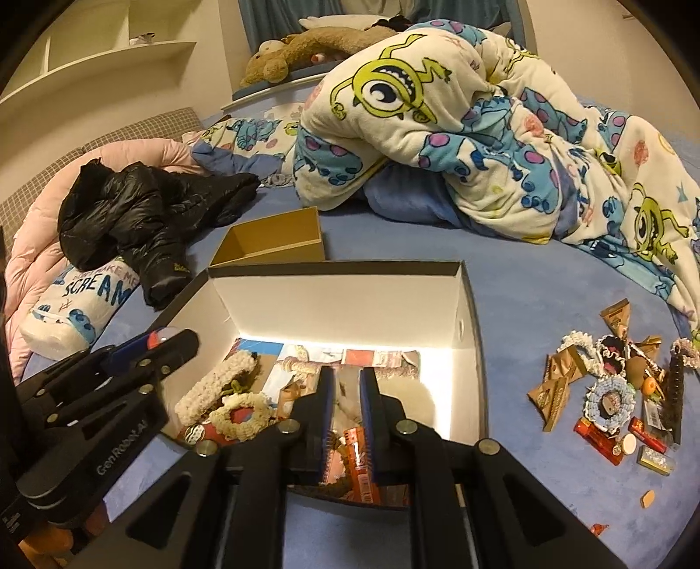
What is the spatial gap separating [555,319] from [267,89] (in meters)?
1.402

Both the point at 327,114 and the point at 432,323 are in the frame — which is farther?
the point at 327,114

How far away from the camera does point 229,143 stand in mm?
1022

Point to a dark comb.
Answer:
(676, 394)

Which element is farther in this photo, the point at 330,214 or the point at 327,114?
the point at 330,214

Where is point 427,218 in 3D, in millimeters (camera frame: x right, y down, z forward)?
(179, -182, 549)

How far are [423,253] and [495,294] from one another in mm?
163

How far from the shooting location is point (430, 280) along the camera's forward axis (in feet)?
0.812

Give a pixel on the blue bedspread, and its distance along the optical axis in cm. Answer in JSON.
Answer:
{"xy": [547, 297], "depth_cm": 33.0}

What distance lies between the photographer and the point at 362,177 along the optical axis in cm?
56.6

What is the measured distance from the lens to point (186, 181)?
84.5cm

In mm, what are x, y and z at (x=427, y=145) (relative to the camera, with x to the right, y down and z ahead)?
(147, -278, 403)

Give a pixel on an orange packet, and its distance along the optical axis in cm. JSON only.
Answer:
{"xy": [358, 455], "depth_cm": 19.8}

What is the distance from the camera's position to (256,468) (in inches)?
2.21

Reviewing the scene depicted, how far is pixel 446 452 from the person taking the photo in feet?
0.201

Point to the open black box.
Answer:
[468,306]

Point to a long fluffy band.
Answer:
[214, 381]

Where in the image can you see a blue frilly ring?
(610, 400)

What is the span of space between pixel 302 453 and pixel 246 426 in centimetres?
21.3

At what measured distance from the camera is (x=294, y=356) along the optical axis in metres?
0.329

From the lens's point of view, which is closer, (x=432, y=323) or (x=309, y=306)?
(x=432, y=323)

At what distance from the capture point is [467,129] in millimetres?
409

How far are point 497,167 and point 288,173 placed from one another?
2.783ft
